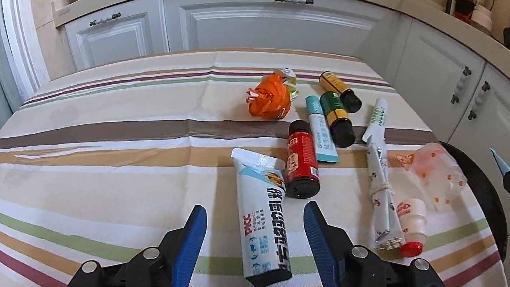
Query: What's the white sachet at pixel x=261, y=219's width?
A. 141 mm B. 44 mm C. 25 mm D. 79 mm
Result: C
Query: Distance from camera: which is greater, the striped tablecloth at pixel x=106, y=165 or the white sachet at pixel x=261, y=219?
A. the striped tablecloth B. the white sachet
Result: A
